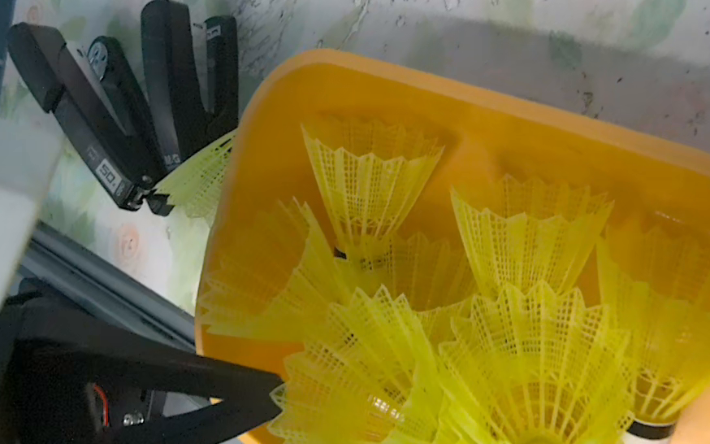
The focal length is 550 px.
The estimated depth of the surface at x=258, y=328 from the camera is 24.6 centimetres.
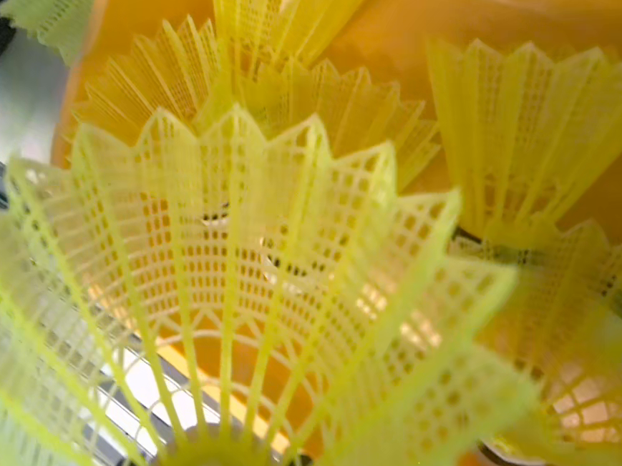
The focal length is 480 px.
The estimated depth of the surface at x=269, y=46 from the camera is 17.2 centimetres.
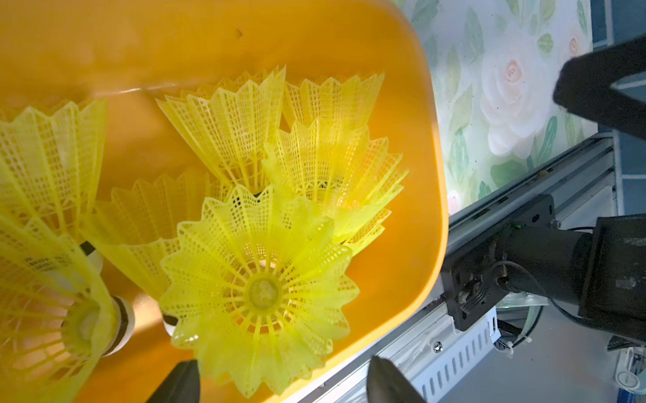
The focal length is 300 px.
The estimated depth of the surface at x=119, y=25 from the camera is 9.9 centimetres.
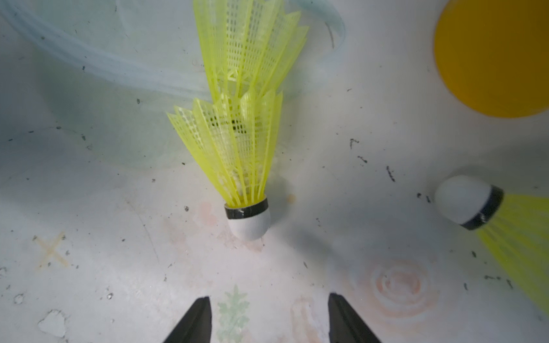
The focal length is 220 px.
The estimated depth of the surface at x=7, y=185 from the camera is 15.7 centimetres.
